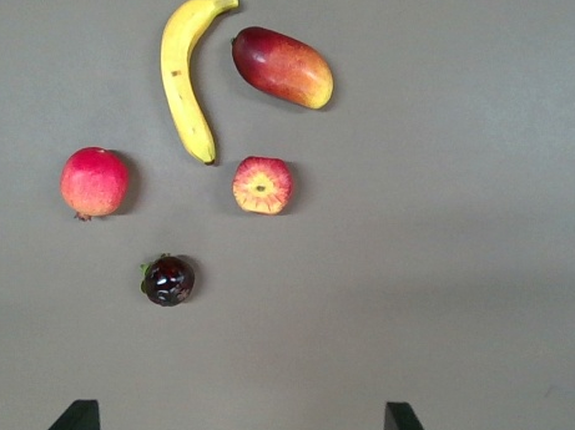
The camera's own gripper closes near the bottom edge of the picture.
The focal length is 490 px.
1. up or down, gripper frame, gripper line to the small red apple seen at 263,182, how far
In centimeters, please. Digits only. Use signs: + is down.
-9.7
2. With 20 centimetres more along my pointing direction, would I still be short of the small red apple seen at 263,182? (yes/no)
Yes
